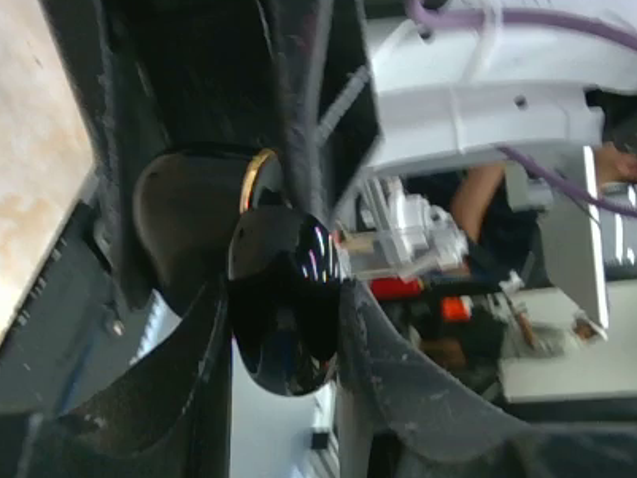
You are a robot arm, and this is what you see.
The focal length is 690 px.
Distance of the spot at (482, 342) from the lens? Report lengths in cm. 519.5 centimeters
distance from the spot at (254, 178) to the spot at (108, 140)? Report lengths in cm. 5.0 centimeters
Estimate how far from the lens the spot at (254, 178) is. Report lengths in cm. 14.4 centimeters
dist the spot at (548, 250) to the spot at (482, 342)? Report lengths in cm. 408.4 centimeters
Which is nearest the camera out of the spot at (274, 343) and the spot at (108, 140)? the spot at (274, 343)
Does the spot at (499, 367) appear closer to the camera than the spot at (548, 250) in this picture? no
